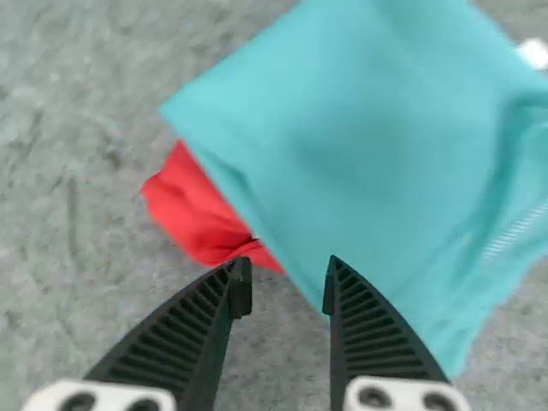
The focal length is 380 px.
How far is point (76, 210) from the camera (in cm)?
22.1
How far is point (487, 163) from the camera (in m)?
0.173
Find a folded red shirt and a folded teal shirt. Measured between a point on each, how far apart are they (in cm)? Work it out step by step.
Folded red shirt: at (193, 214), depth ≈ 18.8 cm
Folded teal shirt: at (368, 145), depth ≈ 17.6 cm
Offset in the image plane ≈ 8.9 cm
Depth offset = 18.8 - 17.6 = 1.2 cm
Total distance = √(offset in the image plane² + depth offset²) = √(8.9² + 1.2²) = 9.0 cm
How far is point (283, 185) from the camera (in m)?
0.176
